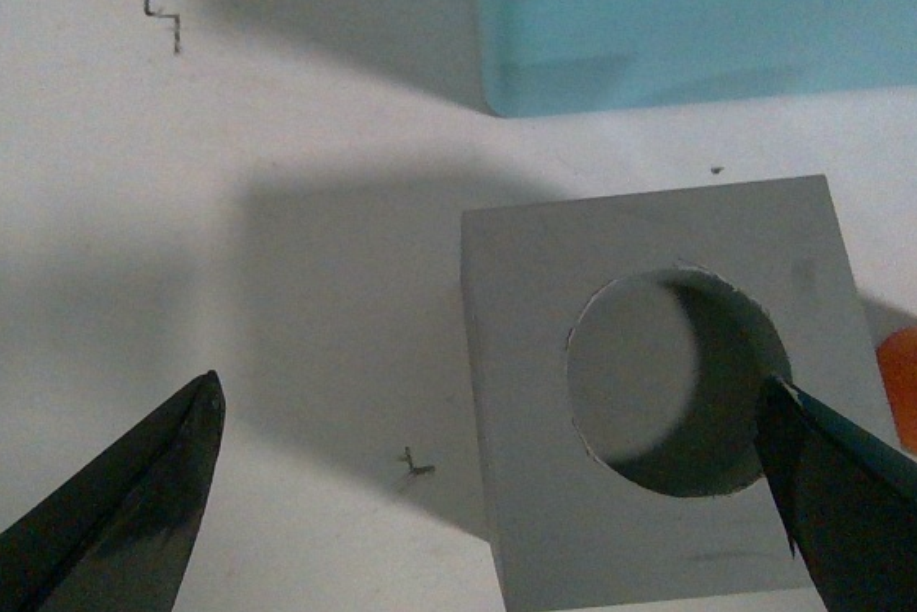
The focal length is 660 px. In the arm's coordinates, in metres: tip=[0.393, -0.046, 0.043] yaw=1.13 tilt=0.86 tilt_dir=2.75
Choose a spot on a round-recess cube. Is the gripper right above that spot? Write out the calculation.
Round-recess cube: pixel (533, 333)
Where the gripper would land: (455, 432)
Offset right in the image ≈ 0.016 m
Offset up in the image ≈ 0.017 m
Image right, in the arm's axes = (cos(yaw), sin(yaw)) = (cos(1.13), sin(1.13)) = (0.427, 0.904)
Image up, in the arm's axes = (-sin(yaw), cos(yaw)) = (-0.904, 0.427)
Move = offset right * image right + offset up * image up = 0.016 * (0.427, 0.904) + 0.017 * (-0.904, 0.427) = (-0.009, 0.022) m
Target = tip + move = (0.393, -0.046) + (-0.009, 0.022) = (0.384, -0.024) m
Distance to move = sqrt((-0.009)^2 + 0.022^2) = 0.024 m
Lined up (within 0.02 m)? 0.024 >= 0.02, so no
